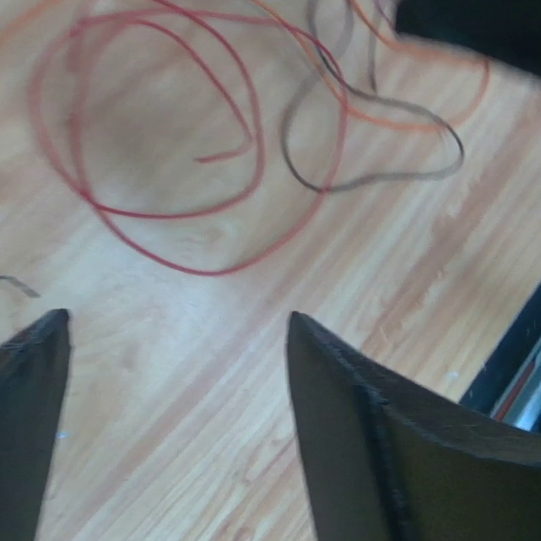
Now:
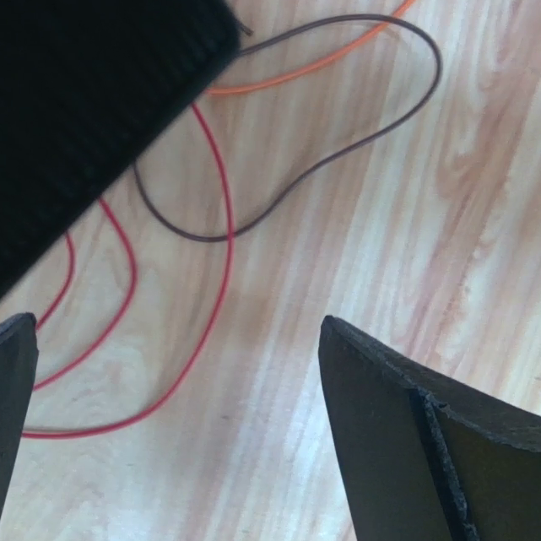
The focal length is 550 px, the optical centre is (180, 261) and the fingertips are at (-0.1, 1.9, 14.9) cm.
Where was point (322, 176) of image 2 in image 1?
[380, 187]
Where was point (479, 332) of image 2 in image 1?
[426, 321]
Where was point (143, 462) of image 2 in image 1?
[202, 306]
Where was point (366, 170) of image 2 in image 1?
[402, 194]
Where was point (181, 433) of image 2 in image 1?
[237, 297]
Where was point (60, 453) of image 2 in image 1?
[149, 273]
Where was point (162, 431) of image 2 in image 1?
[225, 291]
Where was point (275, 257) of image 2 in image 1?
[338, 217]
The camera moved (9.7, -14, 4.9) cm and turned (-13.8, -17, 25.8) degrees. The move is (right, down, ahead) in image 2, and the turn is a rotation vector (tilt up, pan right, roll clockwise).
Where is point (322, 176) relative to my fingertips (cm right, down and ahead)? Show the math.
In image 1: (380, 187)
Lens distortion: small
Without the rotation = (380, 187) rotated by (13.8, 17, -25.8) degrees = (514, -125)
Parallax in y = -125 - 176 = -301 px
Pixels from centre = -125 - 261 = -386 px
Depth = (focal length * move down - pixels from centre * move ahead) / parallax = (550 * (-14) - (-386) * 4.9) / (-301) = (-7700 - (-1891.4)) / (-301) = -5808.6 / (-301) = 19.3 cm
Right of the camera = (x - centre x) * depth / focal length = (322 - 180) * 19.3 / 550 = 5.0 cm
Down from the camera = (y - centre y) * depth / focal length = (176 - 261) * 19.3 / 550 = -3.0 cm
Offset = (right, down, depth) - fingertips = (5.0, -3.0, 19.3) - (-0.1, 1.9, 14.9) = (5.1, -4.9, 4.4) cm
Between the fingers? no
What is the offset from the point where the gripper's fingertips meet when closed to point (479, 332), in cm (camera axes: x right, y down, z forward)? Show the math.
In image 1: (426, 321)
Lens distortion: small
Without the rotation = (426, 321) rotated by (13.8, 17, -25.8) degrees = (636, 5)
Parallax in y = 5 - 332 = -327 px
Pixels from centre = 5 - 261 = -256 px
Depth = (focal length * move down - pixels from centre * move ahead) / parallax = (550 * (-14) - (-256) * 4.9) / (-327) = (-7700 - (-1254.4)) / (-327) = -6445.6 / (-327) = 19.7 cm
Right of the camera = (x - centre x) * depth / focal length = (479 - 180) * 19.7 / 550 = 10.7 cm
Down from the camera = (y - centre y) * depth / focal length = (332 - 261) * 19.7 / 550 = 2.5 cm
Offset = (right, down, depth) - fingertips = (10.7, 2.5, 19.7) - (-0.1, 1.9, 14.9) = (10.8, 0.6, 4.8) cm
Between the fingers? no
